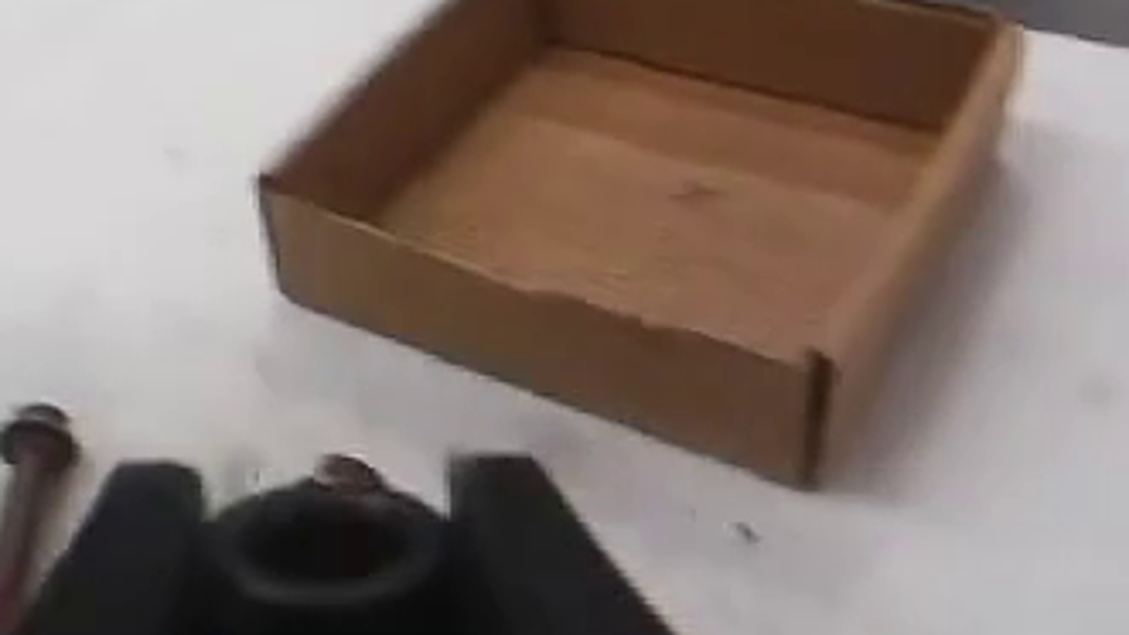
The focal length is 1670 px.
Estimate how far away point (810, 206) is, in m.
0.47
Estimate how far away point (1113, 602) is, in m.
0.35
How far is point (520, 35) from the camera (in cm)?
53.0
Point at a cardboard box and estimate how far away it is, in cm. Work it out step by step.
Location: (649, 186)
Edges: (379, 63), (927, 263)
Size in pixels = sqrt((927 - 379)^2 + (263 - 63)^2) = 583 px
Actual size: about 15.7 cm
Distance from the camera = focal length * actual size / size in pixels = 1670 * 15.7 / 583 = 45.0 cm
